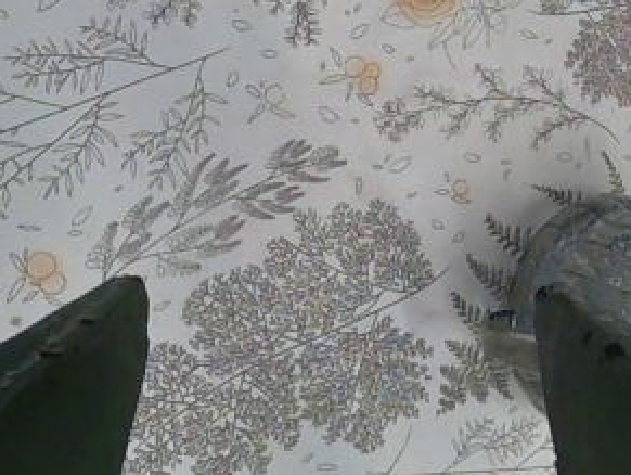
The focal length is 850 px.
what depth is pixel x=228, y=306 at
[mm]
330mm.
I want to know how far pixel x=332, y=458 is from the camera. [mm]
357mm.
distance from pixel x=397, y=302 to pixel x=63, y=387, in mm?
261mm.
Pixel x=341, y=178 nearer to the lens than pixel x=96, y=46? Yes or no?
No.
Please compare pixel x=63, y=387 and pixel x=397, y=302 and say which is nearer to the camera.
Pixel x=63, y=387.
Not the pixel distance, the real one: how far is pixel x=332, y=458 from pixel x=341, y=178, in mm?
116mm.
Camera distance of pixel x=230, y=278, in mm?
329mm.
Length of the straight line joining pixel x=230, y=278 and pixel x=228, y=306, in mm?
11mm.
